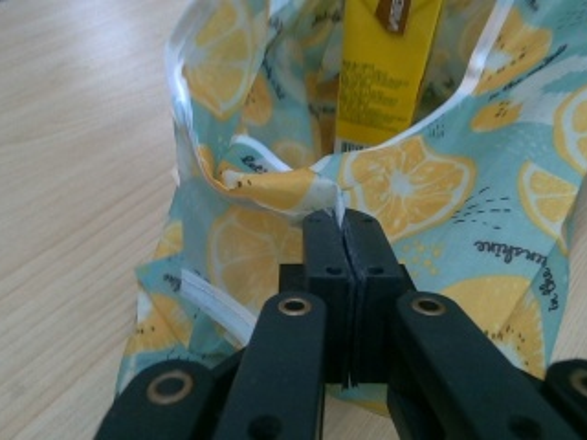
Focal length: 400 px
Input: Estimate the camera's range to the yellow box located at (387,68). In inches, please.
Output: 7.5
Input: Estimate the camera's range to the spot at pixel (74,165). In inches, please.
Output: 9.9
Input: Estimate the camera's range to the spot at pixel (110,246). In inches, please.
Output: 8.3
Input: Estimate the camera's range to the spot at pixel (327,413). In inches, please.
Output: 6.3
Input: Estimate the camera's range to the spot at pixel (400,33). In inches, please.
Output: 7.0
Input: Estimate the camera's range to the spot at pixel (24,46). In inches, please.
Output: 13.7
